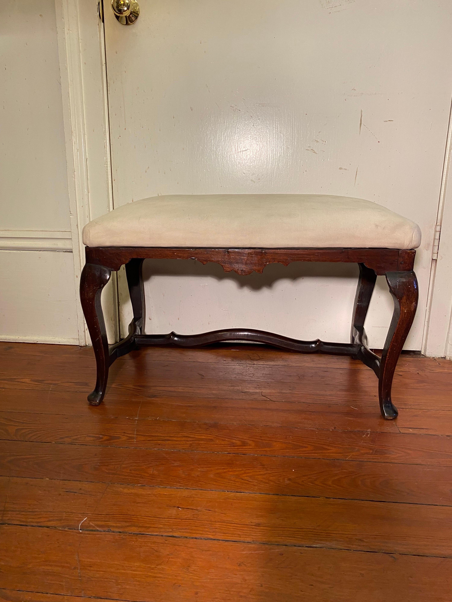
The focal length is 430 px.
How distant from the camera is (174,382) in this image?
1.32 metres

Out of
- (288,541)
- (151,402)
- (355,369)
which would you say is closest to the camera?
(288,541)

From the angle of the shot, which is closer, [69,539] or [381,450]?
[69,539]

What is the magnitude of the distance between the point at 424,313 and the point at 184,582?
1249mm

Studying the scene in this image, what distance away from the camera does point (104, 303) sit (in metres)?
1.62

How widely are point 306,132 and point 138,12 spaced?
67cm

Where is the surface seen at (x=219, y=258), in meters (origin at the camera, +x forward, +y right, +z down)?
(1.04, -0.02, -0.10)

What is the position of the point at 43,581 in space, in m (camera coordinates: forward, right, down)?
(0.64, -0.27, 0.42)

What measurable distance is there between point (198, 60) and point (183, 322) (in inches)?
35.4

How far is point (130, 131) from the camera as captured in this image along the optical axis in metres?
1.47

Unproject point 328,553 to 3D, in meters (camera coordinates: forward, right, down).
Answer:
(0.69, 0.16, 0.40)

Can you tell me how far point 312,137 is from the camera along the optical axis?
56.1 inches

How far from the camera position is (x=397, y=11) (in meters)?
1.32

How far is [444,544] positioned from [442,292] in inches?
38.5

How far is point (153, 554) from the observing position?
68cm

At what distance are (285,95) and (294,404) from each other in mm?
980

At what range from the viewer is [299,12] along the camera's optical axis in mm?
1350

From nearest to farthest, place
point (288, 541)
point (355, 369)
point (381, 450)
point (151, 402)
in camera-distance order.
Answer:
1. point (288, 541)
2. point (381, 450)
3. point (151, 402)
4. point (355, 369)

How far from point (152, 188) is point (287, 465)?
1.03 metres

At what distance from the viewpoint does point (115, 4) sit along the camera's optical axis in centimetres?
137

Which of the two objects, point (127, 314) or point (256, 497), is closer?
point (256, 497)

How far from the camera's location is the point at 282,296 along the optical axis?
156cm

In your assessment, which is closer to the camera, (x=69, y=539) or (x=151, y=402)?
(x=69, y=539)
